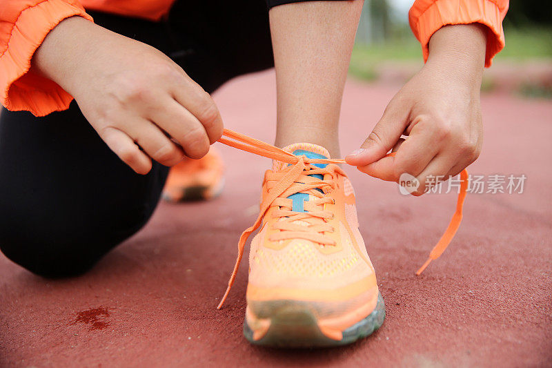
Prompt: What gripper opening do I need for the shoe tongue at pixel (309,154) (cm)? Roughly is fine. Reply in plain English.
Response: That'd be about 6 centimeters.

